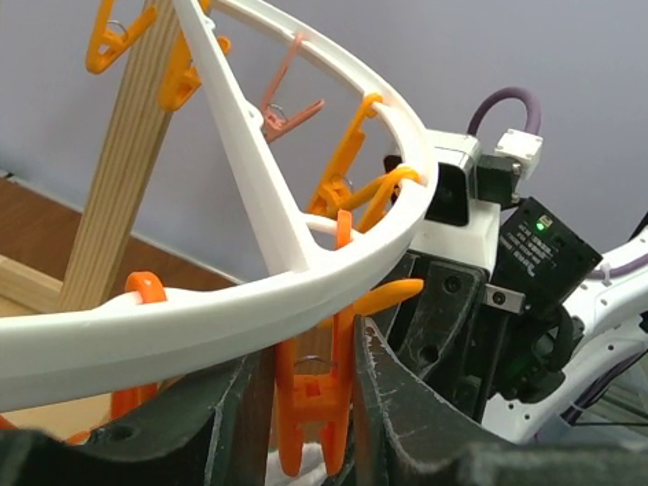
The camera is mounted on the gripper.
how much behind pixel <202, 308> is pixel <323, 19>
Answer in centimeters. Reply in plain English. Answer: The front-to-back separation from pixel <202, 308> back to pixel <323, 19> is 58.0 cm.
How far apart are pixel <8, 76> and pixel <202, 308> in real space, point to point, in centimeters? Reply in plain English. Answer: The distance of pixel <8, 76> from pixel <202, 308> is about 86.7 cm.
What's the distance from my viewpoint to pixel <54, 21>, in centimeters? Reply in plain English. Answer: From the viewpoint of this photo, pixel <54, 21> is 74.7 cm away.
